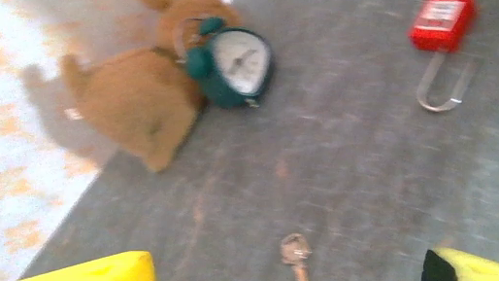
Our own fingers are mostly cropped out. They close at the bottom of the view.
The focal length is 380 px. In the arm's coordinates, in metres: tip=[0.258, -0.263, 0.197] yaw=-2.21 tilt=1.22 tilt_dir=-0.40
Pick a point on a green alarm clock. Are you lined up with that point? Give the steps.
Green alarm clock: at (230, 68)
Where the gripper would land if it went straight down: below the image
Error right in the image ≈ -0.155 m
Error up in the image ≈ 0.294 m
Image right, in the arm's axes = (cos(yaw), sin(yaw)) = (cos(-2.21), sin(-2.21)) = (-0.597, -0.803)
Image up, in the arm's axes = (-sin(yaw), cos(yaw)) = (0.803, -0.597)
Move = error right * image right + error up * image up = -0.155 * (-0.597, -0.803) + 0.294 * (0.803, -0.597) = (0.329, -0.051) m
Goal = tip + move = (0.258, -0.263) + (0.329, -0.051) = (0.587, -0.314) m
Length of the move = sqrt(0.329^2 + (-0.051)^2) = 0.333 m
Lined up (within 0.02 m)? 0.333 >= 0.02, so no
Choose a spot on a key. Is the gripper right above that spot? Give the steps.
Key: at (295, 248)
Where the gripper would land if it went straight down: below the image
Error right in the image ≈ -0.111 m
Error up in the image ≈ 0.094 m
Image right, in the arm's axes = (cos(yaw), sin(yaw)) = (cos(-2.21), sin(-2.21)) = (-0.597, -0.803)
Image up, in the arm's axes = (-sin(yaw), cos(yaw)) = (0.803, -0.597)
Move = error right * image right + error up * image up = -0.111 * (-0.597, -0.803) + 0.094 * (0.803, -0.597) = (0.142, 0.033) m
Goal = tip + move = (0.258, -0.263) + (0.142, 0.033) = (0.400, -0.230) m
Length of the move = sqrt(0.142^2 + 0.033^2) = 0.146 m
Lined up (within 0.02 m)? 0.146 >= 0.02, so no
